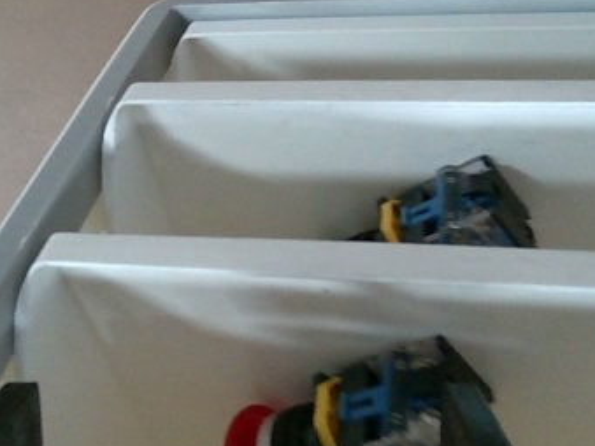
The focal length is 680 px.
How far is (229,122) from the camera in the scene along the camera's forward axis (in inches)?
9.04

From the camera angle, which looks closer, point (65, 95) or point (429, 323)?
point (429, 323)

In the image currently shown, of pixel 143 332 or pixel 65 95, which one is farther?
pixel 65 95

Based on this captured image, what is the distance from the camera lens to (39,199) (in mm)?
204

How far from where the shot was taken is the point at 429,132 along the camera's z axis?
222 millimetres

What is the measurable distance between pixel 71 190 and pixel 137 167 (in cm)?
3.1

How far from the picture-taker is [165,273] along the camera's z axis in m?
0.182

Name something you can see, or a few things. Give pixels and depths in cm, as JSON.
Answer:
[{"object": "red-capped button", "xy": [334, 438], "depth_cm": 19.0}, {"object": "white drawer", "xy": [157, 318], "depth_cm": 19.9}]

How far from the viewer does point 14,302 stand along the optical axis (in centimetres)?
18.5

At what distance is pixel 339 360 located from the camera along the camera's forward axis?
0.670 ft

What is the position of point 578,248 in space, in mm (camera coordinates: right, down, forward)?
(100, 9, 245)

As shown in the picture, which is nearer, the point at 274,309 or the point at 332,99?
the point at 274,309

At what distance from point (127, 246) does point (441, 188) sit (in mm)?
106

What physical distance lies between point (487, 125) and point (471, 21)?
6.9cm

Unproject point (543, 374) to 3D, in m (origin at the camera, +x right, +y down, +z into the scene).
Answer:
(0.066, 0.041, 0.188)

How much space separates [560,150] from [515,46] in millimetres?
64

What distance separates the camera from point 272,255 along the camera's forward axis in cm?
17.8

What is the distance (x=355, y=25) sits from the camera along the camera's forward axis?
27.3cm
